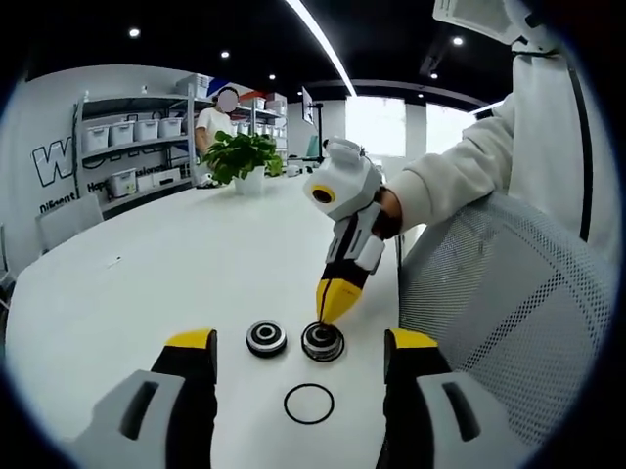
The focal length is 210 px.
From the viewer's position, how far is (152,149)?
1961mm

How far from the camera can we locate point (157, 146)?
1.897m

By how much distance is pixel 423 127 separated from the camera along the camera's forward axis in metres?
4.226

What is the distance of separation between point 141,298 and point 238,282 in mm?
177

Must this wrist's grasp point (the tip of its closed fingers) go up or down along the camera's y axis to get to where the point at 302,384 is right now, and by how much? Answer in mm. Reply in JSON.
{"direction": "down", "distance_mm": 80}

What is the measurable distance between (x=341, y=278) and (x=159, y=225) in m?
0.648

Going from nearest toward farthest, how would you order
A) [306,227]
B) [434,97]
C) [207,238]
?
[207,238] < [306,227] < [434,97]

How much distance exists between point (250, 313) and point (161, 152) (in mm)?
3022

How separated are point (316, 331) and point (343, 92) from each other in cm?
603.7

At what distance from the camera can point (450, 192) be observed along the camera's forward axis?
0.746 ft

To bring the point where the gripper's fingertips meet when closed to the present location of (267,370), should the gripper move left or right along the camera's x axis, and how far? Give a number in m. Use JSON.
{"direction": "left", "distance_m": 0.045}

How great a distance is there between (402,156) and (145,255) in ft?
18.417

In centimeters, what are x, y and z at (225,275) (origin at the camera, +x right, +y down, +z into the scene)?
(-14.1, 6.3, 32.6)

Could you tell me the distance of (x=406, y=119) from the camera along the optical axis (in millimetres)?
4326

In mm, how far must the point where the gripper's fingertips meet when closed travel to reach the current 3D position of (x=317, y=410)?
95

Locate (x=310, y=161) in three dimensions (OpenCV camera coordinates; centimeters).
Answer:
(1.7, -80.7, 208.3)

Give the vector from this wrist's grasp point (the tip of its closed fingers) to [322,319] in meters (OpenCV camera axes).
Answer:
(0.010, 0.022, 0.079)

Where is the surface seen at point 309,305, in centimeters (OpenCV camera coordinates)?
(0.1, 9.0, 26.7)

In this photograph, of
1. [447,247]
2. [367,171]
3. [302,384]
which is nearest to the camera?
[302,384]

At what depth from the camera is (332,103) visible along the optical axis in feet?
15.808

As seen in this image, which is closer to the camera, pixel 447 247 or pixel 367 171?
pixel 367 171

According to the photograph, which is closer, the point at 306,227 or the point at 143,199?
the point at 306,227

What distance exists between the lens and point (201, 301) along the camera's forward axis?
0.262m

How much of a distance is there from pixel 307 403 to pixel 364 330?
0.112 metres

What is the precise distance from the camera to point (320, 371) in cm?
17.4

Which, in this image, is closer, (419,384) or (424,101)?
(419,384)

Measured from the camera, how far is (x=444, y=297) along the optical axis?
8.75 inches
